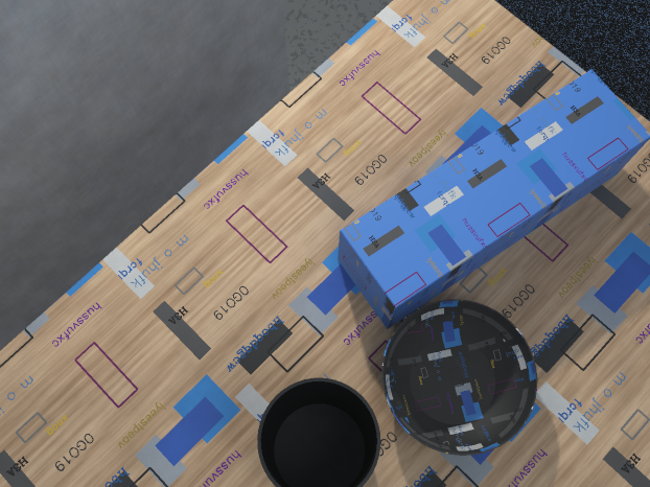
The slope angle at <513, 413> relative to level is 52 degrees.
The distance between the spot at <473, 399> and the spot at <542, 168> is 0.20 m.
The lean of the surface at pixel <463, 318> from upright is 42 degrees.
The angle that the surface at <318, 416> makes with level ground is 0 degrees.
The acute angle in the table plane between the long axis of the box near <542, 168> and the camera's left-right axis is 34 degrees.
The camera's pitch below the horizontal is 72 degrees.
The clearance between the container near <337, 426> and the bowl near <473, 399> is 0.02 m.
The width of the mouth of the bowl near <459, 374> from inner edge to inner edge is 0.12 m.
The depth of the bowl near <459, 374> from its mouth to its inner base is 0.03 m.
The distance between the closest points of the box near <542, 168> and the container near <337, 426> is 0.07 m.
